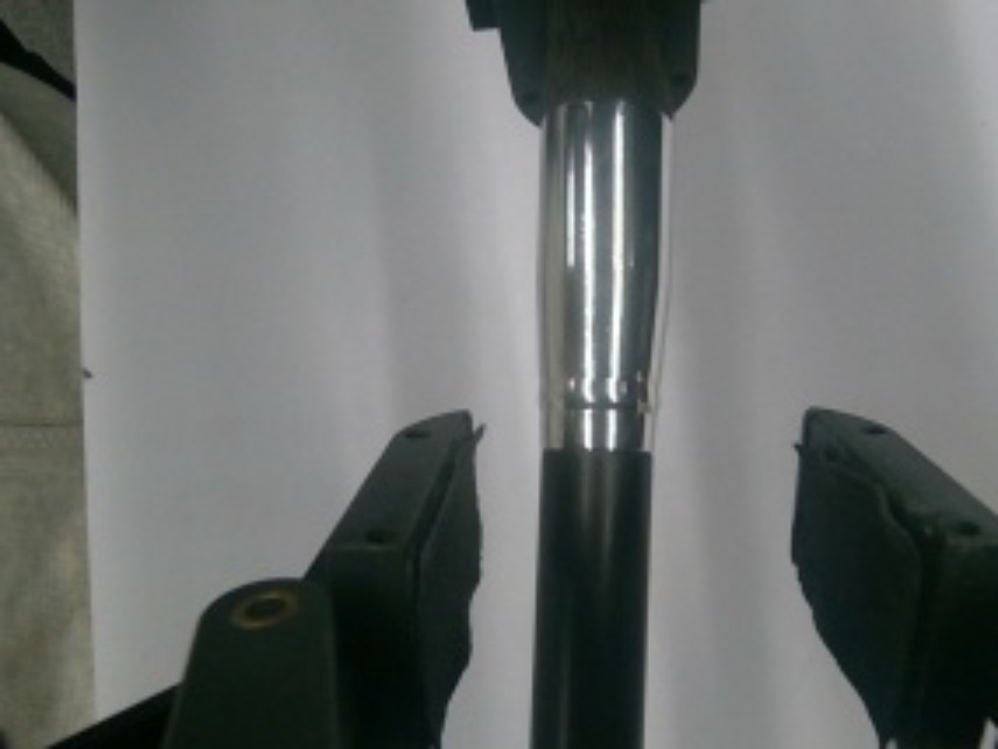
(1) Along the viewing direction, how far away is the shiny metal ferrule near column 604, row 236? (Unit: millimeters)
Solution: Approximately 103 mm.
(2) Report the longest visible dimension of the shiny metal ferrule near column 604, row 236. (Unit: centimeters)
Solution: Maybe 4.8 cm.
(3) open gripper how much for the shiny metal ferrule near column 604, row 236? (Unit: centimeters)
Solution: 1.7 cm, roughly.
